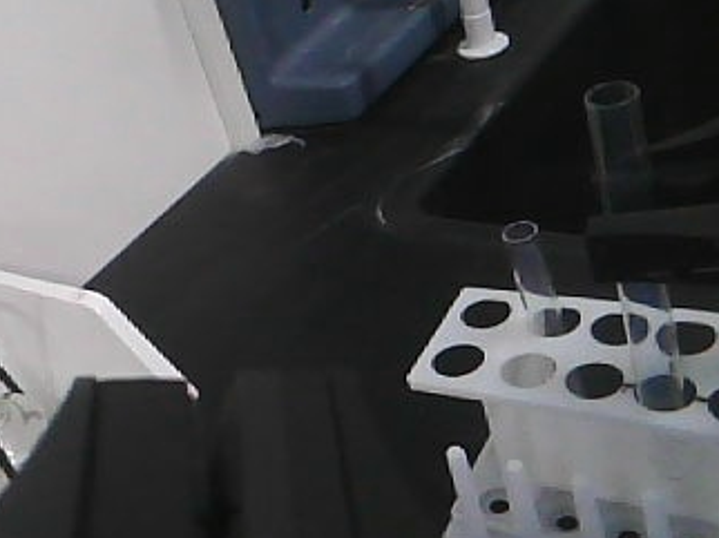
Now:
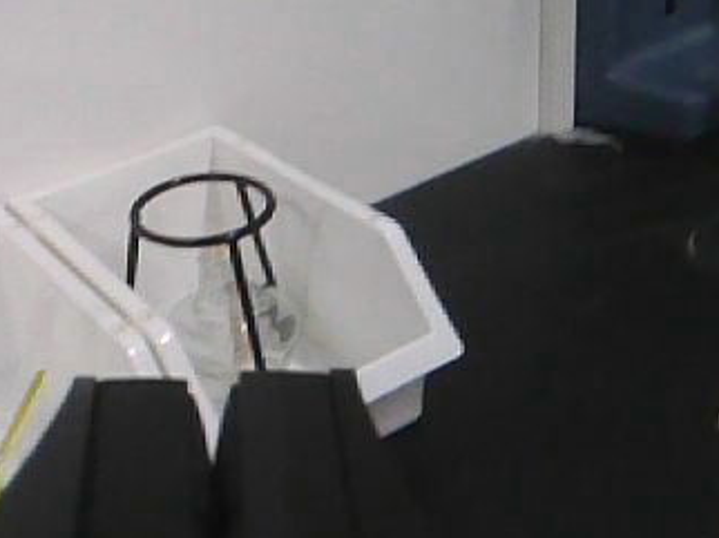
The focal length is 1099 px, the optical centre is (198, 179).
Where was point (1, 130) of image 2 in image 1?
out of view
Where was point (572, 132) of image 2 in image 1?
[260, 141]
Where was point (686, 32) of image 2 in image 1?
[327, 18]
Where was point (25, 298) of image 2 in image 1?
out of view
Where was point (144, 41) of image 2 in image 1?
out of view
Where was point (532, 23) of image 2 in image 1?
[189, 54]
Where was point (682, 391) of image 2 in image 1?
[402, 352]
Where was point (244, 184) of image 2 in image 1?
out of view
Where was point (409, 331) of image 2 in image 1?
hidden
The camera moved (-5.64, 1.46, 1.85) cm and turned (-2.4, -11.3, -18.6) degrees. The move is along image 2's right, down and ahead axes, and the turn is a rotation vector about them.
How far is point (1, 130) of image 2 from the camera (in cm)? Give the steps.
Same point in image 1: out of view, so can't triangulate
Depth by eye: about 65.6 cm
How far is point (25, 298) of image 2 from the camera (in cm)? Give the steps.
Same point in image 1: out of view, so can't triangulate
Depth by eye: about 62.8 cm
